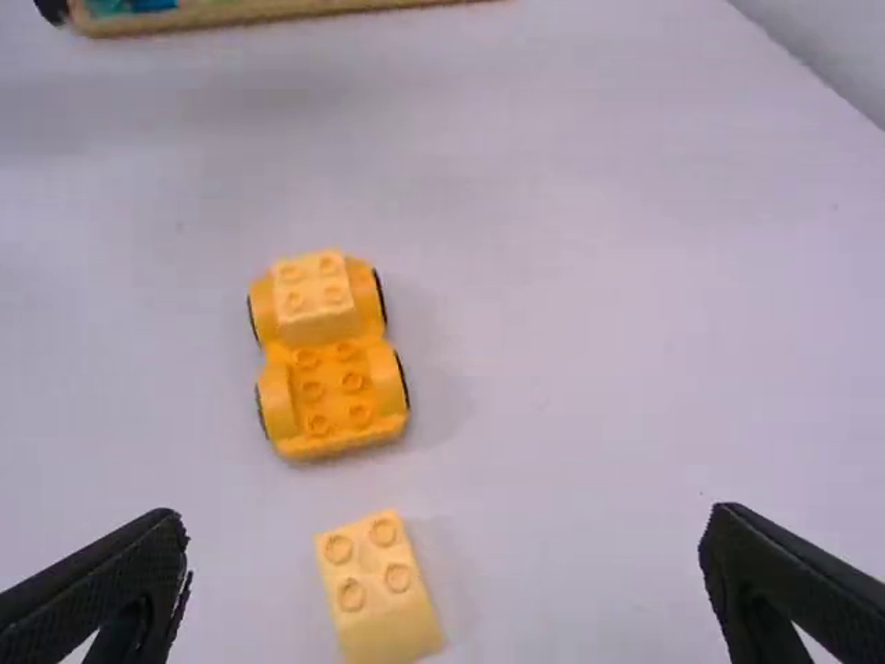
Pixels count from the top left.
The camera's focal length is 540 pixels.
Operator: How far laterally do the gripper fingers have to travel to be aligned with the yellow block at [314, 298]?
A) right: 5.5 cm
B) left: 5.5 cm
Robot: B)
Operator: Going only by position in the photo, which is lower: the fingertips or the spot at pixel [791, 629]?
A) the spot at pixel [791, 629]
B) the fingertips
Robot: A)
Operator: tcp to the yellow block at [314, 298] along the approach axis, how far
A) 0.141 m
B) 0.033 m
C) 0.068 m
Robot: A)
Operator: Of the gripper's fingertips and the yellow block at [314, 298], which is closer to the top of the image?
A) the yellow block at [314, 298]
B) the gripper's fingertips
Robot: A)
